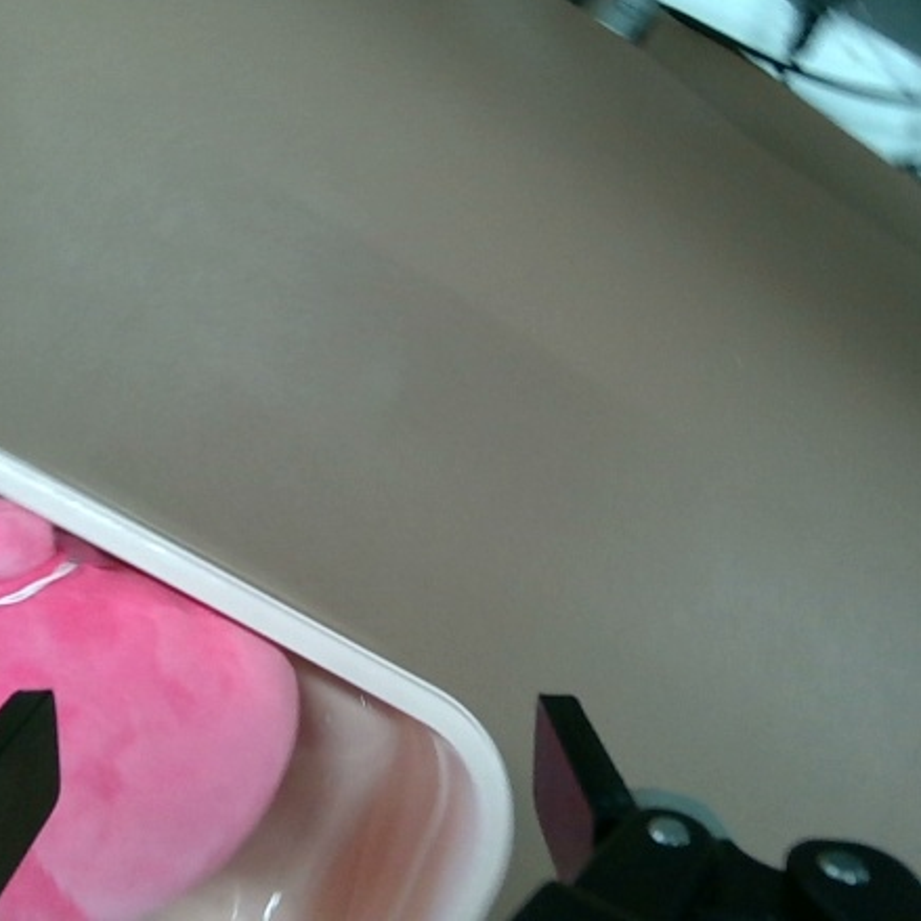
the toy at (175, 701) left-right offset from the gripper axis: left by 6.4 cm
up/down move to align with the box at (389, 821) (tool frame): down by 16.9 cm
fingertips to the box at (389, 821) along approach axis: 22.5 cm
remaining end effector advance to the toy at (175, 701): 16.4 cm
